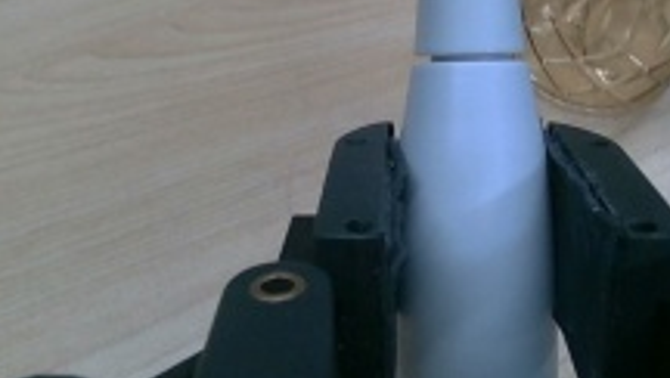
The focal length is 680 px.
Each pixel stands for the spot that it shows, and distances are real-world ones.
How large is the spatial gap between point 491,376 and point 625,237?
3.0cm

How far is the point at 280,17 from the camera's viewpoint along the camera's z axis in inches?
10.03

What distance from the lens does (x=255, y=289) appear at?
0.07 metres

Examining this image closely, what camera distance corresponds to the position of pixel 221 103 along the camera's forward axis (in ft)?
0.79

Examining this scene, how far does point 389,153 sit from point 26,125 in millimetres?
182

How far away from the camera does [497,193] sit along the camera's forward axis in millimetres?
91

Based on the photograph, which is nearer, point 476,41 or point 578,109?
point 476,41

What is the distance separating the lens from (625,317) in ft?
0.24

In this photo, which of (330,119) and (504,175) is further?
(330,119)

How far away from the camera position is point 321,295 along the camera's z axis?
71 millimetres

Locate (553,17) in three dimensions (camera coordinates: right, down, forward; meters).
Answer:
(0.067, -0.053, 0.198)

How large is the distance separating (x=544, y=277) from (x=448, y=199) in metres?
0.02

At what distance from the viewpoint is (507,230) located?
0.297 ft

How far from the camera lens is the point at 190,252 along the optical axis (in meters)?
0.22

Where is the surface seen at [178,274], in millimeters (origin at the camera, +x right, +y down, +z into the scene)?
(-48, 26, 216)

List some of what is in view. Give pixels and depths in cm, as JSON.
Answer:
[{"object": "white electric toothbrush", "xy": [463, 156], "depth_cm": 9.2}]

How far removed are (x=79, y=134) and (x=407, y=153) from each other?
17.1 centimetres

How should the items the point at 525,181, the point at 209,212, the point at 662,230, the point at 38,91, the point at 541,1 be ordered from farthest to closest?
the point at 38,91 → the point at 209,212 → the point at 541,1 → the point at 525,181 → the point at 662,230
